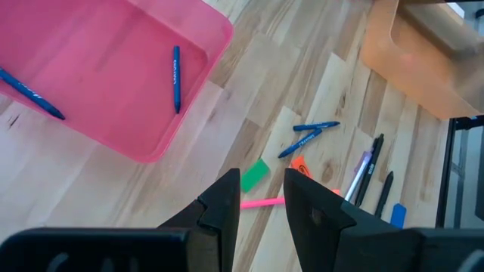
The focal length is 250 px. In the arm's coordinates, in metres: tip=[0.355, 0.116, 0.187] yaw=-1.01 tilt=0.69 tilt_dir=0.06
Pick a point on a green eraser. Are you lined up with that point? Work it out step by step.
Green eraser: at (258, 171)
Where the gripper would land if lowered vertically: (191, 192)
Offset right in the picture ~ 0.086 m
Offset up in the picture ~ 0.028 m
Picture right, in the arm's axes = (cos(yaw), sin(yaw)) = (cos(-1.01), sin(-1.01)) = (0.532, -0.847)
Picture up, in the arm's axes = (-sin(yaw), cos(yaw)) = (0.847, 0.532)
Move = offset right * picture right + offset up * picture up = 0.086 * (0.532, -0.847) + 0.028 * (0.847, 0.532) = (0.069, -0.058) m
New position = tip + move = (0.355, 0.116) + (0.069, -0.058) = (0.424, 0.058) m
Length of the move = sqrt(0.069**2 + (-0.058)**2) = 0.090 m
Lined up (within 0.02 m)? 0.090 >= 0.02, so no
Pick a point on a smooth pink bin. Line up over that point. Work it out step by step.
Smooth pink bin: at (86, 48)
Where the gripper would land if lowered vertically: (191, 192)
Offset right in the picture ~ -0.128 m
Offset up in the picture ~ 0.159 m
Picture right, in the arm's axes = (cos(yaw), sin(yaw)) = (cos(-1.01), sin(-1.01)) = (0.532, -0.847)
Picture up, in the arm's axes = (-sin(yaw), cos(yaw)) = (0.847, 0.532)
Move = offset right * picture right + offset up * picture up = -0.128 * (0.532, -0.847) + 0.159 * (0.847, 0.532) = (0.067, 0.193) m
New position = tip + move = (0.355, 0.116) + (0.067, 0.193) = (0.422, 0.309) m
Length of the move = sqrt(0.067**2 + 0.193**2) = 0.204 m
Lined up already (within 0.02 m)? 0.204 >= 0.02, so no
